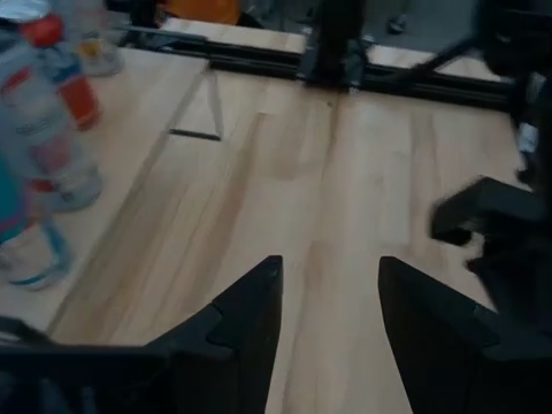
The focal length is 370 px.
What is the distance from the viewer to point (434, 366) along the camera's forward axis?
2.75 inches

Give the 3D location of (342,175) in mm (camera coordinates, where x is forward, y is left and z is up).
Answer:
(592, -106, 50)

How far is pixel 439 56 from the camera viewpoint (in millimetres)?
708

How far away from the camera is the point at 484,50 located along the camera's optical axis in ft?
0.863

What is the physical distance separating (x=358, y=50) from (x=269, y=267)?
723 millimetres

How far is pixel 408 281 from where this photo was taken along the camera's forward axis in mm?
83

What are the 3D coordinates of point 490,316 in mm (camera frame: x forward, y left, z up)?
(66, -40, -21)

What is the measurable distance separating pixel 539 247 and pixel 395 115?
1.848 feet

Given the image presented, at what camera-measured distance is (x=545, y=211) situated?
0.168 m

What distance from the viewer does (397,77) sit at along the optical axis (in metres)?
0.722

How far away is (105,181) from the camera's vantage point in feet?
1.265

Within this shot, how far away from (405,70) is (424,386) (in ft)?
2.469

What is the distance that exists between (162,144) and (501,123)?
61.5 cm

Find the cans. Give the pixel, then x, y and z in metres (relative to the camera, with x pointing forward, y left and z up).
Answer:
[6,175], at (0.247, 0.172, 0.020)

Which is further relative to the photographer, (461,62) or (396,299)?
(461,62)

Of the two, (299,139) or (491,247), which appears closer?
(491,247)

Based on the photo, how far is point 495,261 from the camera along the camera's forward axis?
0.636 feet

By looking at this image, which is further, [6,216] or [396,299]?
[6,216]
